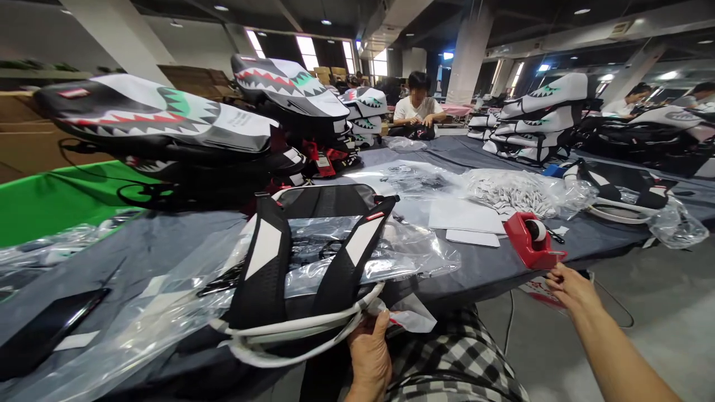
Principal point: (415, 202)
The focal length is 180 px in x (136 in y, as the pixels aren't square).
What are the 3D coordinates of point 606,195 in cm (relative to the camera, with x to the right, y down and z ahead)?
(72.9, -3.6, 67.0)

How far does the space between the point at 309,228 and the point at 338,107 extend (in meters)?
0.808

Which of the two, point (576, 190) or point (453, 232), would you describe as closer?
point (453, 232)

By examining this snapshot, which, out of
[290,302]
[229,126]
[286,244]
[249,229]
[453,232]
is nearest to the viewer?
[290,302]

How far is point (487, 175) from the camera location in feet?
2.700

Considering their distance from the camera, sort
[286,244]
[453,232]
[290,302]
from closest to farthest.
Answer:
[290,302], [286,244], [453,232]

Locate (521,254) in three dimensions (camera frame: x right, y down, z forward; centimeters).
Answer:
(30.3, 20.1, 50.6)

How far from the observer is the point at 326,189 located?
1.852 feet

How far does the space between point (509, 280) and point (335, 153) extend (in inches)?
39.44

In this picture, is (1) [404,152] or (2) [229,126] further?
(1) [404,152]

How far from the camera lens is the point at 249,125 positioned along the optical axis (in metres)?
0.663

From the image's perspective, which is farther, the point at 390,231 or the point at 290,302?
the point at 390,231

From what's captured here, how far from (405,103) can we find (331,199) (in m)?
1.691

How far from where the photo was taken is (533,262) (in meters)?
0.470

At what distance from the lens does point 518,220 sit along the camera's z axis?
1.820ft

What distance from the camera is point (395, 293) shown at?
405 mm

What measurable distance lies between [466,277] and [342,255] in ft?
1.020

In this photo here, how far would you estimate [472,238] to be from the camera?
563 millimetres

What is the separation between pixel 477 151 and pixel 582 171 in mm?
681

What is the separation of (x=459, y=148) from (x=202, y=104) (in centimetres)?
136.9

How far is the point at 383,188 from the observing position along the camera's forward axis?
80.1cm

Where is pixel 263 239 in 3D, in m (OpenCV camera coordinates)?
(-0.325, 0.106, 0.373)

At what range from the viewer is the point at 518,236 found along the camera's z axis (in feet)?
1.763
